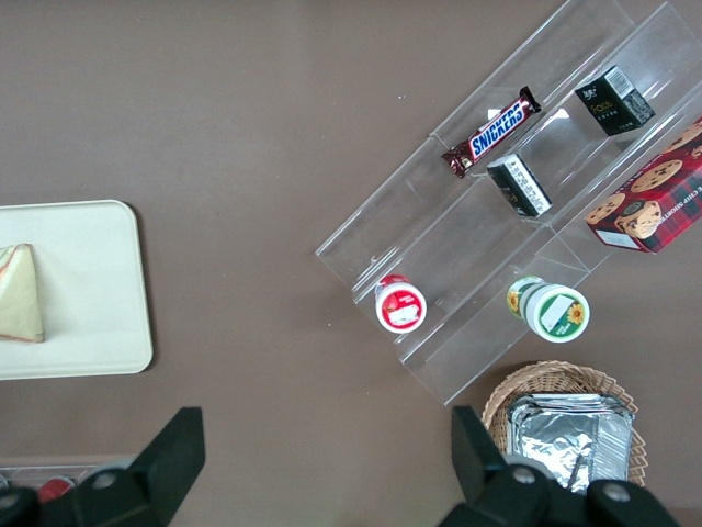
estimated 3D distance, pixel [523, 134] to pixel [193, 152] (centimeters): 43
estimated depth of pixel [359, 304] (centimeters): 60
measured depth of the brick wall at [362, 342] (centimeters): not visible
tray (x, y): [89, 286]
